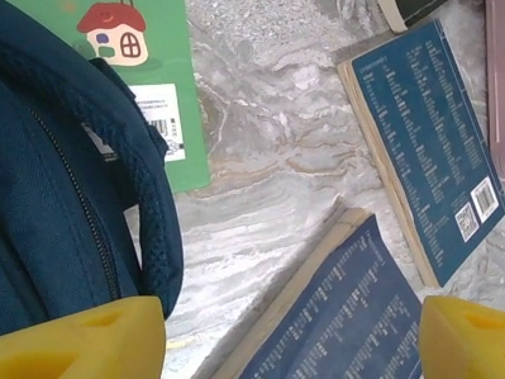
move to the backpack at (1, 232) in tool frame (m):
left by 0.094, down by 0.029 and forward by 0.064
